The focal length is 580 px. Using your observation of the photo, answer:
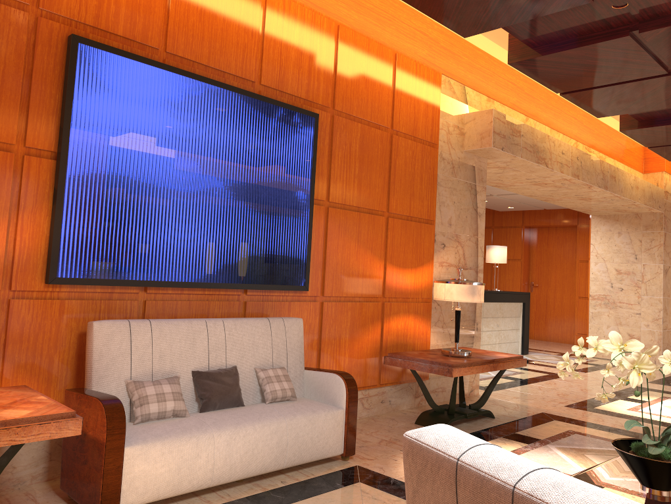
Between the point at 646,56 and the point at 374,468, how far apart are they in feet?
13.3

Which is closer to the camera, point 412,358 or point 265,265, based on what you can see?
point 265,265

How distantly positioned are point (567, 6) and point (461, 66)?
2335 millimetres

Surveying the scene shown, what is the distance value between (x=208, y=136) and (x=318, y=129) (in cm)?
106

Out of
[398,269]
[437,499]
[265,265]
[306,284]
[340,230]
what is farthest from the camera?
[398,269]

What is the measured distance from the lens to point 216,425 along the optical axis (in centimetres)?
336

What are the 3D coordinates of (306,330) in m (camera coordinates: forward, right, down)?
(4.77, -0.24, 0.63)

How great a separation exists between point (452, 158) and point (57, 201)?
4246mm

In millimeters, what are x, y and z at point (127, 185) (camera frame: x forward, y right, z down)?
(3609, -1290, -413)

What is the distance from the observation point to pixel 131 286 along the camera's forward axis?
12.1ft

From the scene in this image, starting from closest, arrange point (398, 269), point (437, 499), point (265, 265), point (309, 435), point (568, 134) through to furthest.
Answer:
point (437, 499) < point (309, 435) < point (265, 265) < point (398, 269) < point (568, 134)

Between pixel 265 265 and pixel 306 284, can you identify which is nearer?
pixel 265 265

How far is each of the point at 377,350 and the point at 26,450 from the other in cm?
298

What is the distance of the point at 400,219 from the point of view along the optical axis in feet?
18.6

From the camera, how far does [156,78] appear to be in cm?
373

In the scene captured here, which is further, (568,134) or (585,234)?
(585,234)

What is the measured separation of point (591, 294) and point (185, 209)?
971 cm

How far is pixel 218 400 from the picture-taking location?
3629 millimetres

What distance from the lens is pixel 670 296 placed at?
1088 cm

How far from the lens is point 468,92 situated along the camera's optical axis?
6568 millimetres

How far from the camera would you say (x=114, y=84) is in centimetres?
353

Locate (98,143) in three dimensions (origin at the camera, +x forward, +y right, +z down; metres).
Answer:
(3.47, -1.42, -0.65)

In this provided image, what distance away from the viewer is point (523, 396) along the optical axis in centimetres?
676
